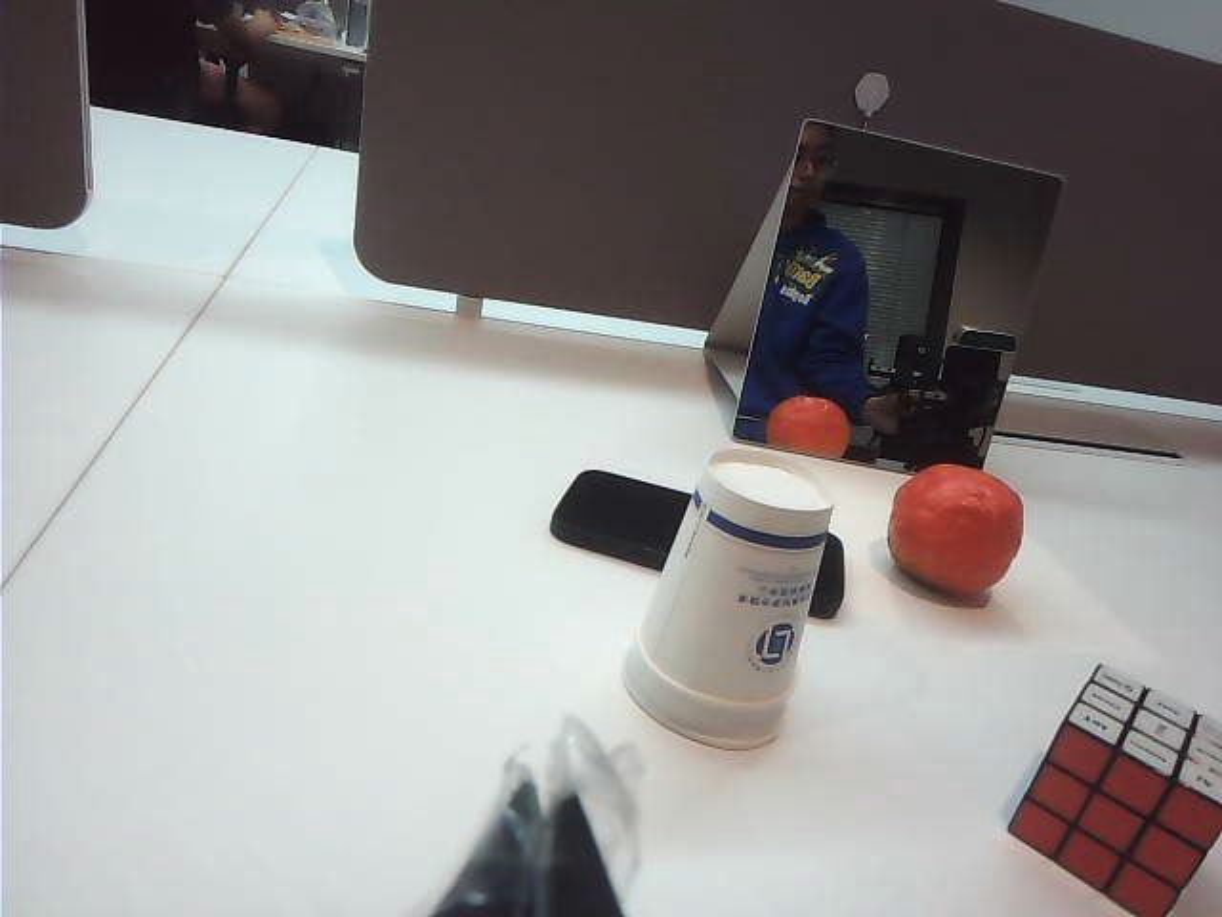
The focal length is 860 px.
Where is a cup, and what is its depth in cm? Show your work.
Position in the image: (718, 639)
Edge pixels: (664, 571), (805, 618)
Span in the image = √((805 − 664)² + (618 − 571)²) = 149 px
Real span ≈ 5.8 cm
Depth = focal length × real span ÷ span in the image = 860 × 5.8 ÷ 149 = 33.5 cm
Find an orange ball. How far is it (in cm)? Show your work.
Position in the image: (812, 425)
Edge pixels: (769, 415), (850, 432)
Span in the image = √((850 − 769)² + (432 − 415)²) = 83 px
Real span ≈ 6.2 cm
Depth = focal length × real span ÷ span in the image = 860 × 6.2 ÷ 83 = 64.2 cm
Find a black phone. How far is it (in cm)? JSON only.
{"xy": [621, 516], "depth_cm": 48.2}
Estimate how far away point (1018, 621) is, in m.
0.493
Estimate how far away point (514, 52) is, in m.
0.672
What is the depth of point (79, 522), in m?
0.392
